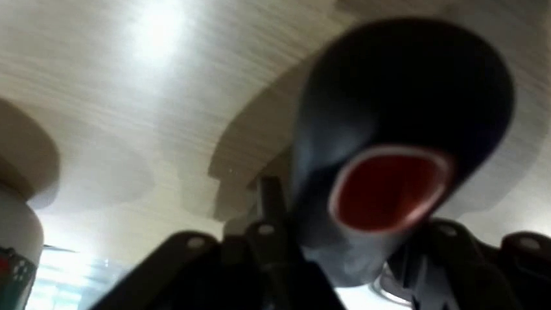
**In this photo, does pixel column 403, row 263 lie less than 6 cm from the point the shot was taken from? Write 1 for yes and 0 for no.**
0

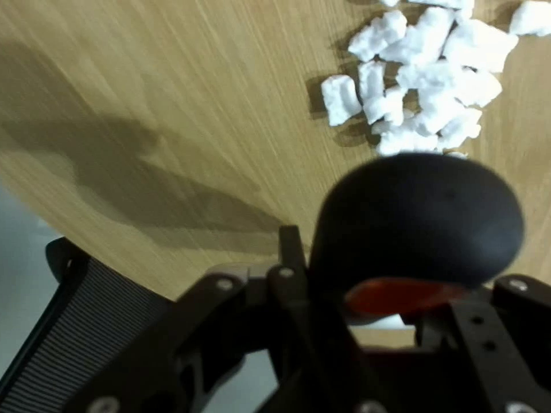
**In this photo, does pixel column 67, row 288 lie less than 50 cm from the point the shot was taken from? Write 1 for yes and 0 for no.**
0

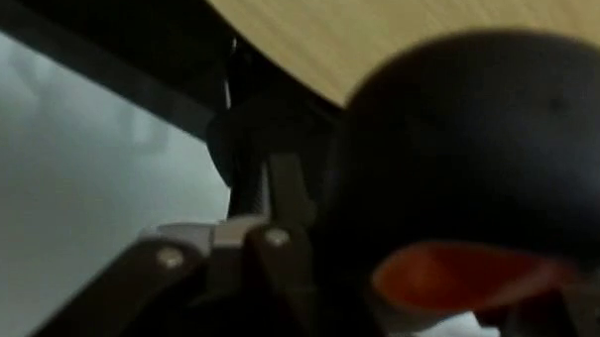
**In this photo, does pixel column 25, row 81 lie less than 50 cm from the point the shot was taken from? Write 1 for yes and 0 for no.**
0

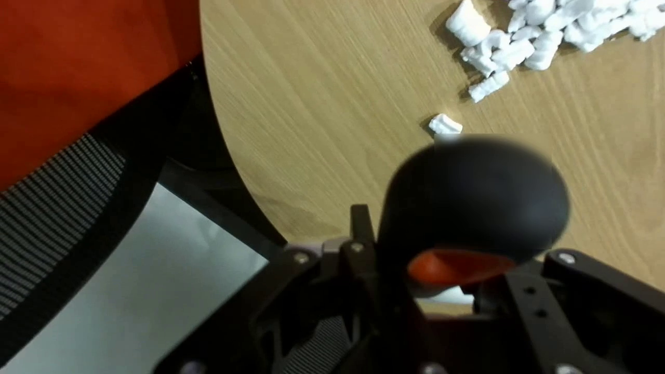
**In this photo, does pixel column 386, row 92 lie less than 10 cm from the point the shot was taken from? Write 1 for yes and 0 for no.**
0

